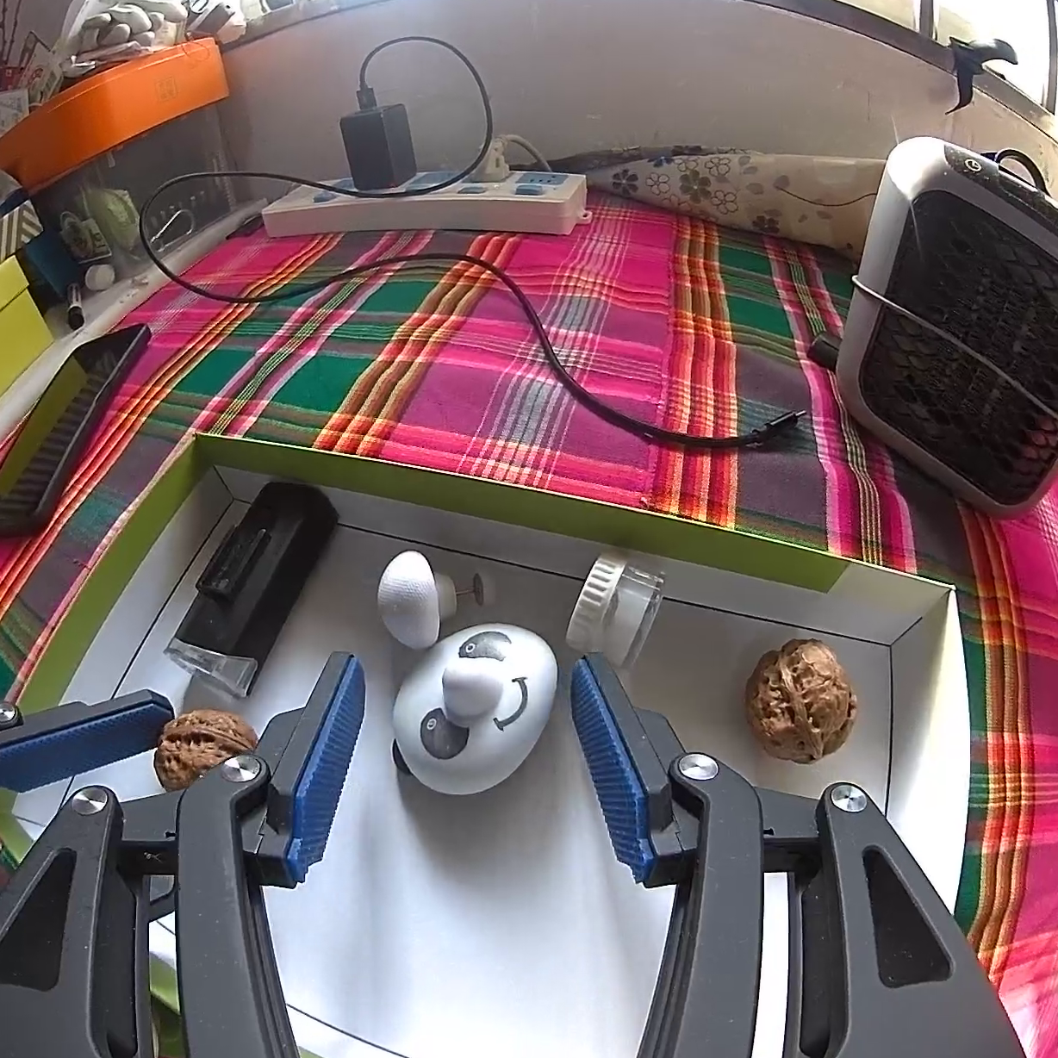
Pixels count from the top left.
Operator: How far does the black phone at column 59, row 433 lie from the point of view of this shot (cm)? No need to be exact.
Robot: 23 cm.
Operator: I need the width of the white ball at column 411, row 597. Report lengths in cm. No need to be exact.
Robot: 2 cm.
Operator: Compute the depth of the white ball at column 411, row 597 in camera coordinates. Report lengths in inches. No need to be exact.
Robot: 5 in.
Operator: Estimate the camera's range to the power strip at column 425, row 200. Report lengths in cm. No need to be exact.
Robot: 31 cm.
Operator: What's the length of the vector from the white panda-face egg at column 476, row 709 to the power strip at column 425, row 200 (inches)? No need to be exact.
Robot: 13 in.
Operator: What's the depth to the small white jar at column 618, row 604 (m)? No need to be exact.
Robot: 0.12 m.
